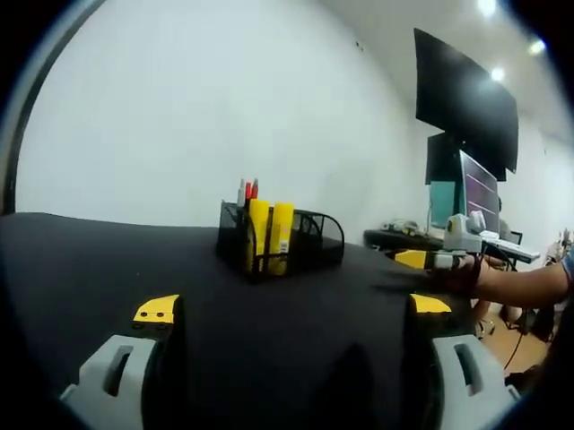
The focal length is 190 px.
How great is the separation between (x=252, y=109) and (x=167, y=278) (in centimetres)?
64.2

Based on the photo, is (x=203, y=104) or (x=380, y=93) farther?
(x=380, y=93)

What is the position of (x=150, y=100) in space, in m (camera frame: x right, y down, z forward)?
(-0.427, -0.352, 0.377)

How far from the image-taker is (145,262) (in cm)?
21.8

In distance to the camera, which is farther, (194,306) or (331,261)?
(331,261)

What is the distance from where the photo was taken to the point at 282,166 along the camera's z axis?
74.9cm

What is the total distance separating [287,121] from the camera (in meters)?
0.73

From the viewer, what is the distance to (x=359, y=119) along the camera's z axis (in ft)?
3.37

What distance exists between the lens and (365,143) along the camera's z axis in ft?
3.57

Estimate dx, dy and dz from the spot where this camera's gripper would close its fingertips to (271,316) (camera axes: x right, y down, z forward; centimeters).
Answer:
(-1.6, 4.8, 4.2)

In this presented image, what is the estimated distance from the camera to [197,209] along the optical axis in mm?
562

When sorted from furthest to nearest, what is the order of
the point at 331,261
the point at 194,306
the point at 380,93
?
the point at 380,93
the point at 331,261
the point at 194,306

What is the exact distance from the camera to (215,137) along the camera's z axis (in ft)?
1.83

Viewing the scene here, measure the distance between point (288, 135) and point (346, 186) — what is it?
464 mm

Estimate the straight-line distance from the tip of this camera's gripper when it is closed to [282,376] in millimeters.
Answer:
64

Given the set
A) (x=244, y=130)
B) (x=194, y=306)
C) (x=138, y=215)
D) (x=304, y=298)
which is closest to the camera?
(x=194, y=306)

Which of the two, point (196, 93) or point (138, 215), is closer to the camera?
point (138, 215)

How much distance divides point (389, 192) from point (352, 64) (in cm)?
102.6

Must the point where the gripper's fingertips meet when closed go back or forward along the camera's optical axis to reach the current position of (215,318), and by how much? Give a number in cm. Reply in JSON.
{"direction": "forward", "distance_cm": 2.1}

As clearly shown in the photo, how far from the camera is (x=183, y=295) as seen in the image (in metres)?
0.17

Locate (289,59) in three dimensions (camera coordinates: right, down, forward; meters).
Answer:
(-0.005, -0.741, 0.671)

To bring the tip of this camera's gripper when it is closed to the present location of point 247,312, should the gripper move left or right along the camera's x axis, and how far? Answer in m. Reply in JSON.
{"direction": "left", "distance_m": 0.039}

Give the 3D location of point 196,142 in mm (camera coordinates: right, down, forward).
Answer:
(-297, -233, 519)

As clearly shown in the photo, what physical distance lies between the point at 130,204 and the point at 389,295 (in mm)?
655

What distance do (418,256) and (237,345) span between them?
273 millimetres

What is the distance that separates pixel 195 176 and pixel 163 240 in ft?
0.87

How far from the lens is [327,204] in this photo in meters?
0.95
